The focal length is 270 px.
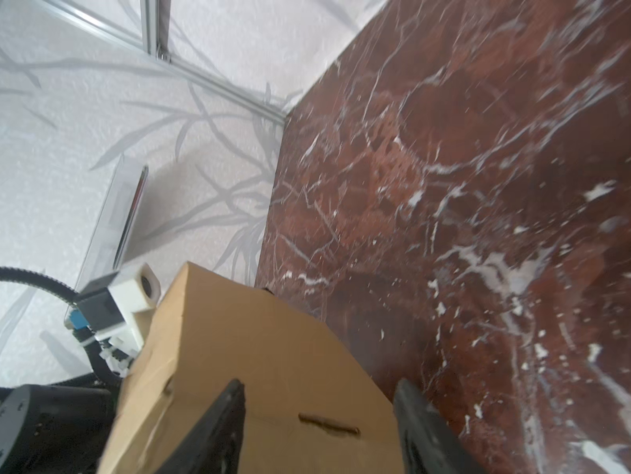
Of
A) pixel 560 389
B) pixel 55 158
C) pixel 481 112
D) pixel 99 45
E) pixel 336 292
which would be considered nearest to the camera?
pixel 560 389

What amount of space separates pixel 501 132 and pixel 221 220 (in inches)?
28.76

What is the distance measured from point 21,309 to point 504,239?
0.90 metres

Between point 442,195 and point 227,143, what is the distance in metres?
0.72

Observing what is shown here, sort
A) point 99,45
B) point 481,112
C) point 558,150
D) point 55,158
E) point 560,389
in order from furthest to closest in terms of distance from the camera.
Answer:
point 99,45
point 55,158
point 481,112
point 558,150
point 560,389

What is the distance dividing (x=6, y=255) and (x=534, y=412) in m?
0.92

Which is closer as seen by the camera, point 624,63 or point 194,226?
point 624,63

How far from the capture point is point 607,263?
0.17 m

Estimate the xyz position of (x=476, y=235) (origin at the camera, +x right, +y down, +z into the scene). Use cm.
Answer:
(15.0, -0.1, 24.9)

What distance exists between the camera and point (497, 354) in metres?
0.21

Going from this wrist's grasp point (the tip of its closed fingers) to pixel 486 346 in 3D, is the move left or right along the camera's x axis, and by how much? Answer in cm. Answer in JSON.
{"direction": "right", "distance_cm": 14.3}

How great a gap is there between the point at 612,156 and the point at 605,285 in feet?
0.27

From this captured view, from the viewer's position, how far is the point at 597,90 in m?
0.20

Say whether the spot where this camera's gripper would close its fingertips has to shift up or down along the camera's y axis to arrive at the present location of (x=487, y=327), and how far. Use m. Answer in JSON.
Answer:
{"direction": "down", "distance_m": 0.020}

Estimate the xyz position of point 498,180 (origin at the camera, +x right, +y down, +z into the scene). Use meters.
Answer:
(0.166, -0.048, 0.242)

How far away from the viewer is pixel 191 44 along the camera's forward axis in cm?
70.0

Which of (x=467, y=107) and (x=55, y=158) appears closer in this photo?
(x=467, y=107)

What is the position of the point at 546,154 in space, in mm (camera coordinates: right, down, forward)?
(185, -62, 215)

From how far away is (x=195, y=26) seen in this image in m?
0.65

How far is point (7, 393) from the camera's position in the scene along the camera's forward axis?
0.24 meters

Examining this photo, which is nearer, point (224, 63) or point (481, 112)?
point (481, 112)

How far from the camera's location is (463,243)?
25.8 cm

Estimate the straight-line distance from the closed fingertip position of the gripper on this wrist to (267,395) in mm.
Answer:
58

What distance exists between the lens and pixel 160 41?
27.67 inches

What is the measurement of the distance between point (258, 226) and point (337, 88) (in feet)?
1.51

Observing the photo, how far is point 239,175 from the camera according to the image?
0.85 metres

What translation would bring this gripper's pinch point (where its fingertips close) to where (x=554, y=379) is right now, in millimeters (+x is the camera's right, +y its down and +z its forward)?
(164, 40, 87)
